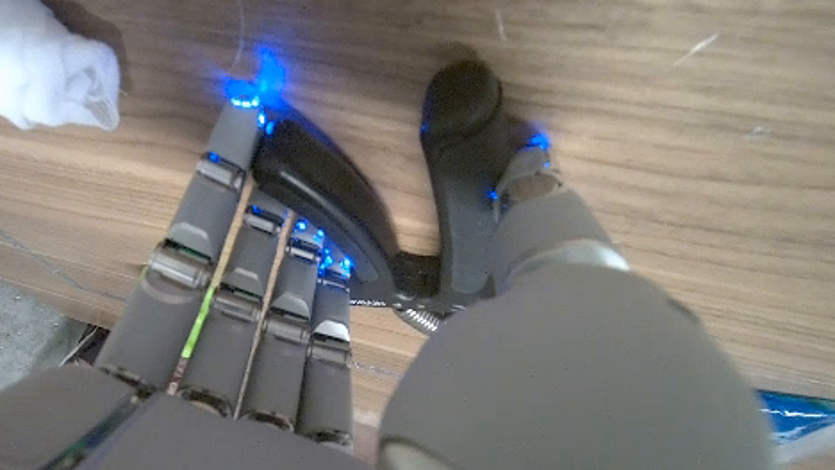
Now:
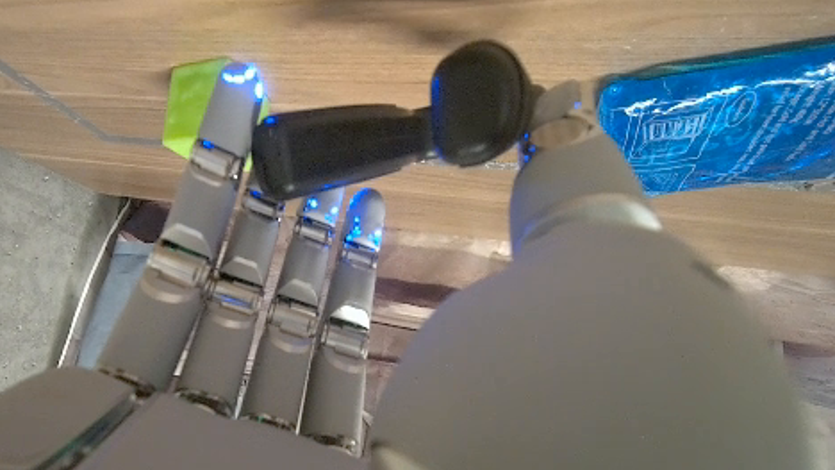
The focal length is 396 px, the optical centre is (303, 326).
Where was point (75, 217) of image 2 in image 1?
[37, 335]
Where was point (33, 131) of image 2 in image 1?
[12, 266]
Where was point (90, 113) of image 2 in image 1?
[67, 269]
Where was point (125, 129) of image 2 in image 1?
[99, 286]
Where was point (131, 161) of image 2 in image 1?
[101, 305]
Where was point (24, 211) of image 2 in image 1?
out of view
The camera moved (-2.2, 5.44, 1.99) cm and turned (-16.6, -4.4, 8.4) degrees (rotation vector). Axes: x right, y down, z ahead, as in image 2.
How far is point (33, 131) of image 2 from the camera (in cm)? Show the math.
Same point in image 1: (12, 266)
Lens distortion: small, but non-square pixels can throw off triangulation
Estimated depth ≈ 48.4 cm
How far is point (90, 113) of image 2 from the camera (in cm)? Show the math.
Same point in image 1: (67, 269)
Lens distortion: small, but non-square pixels can throw off triangulation
Estimated depth ≈ 40.2 cm
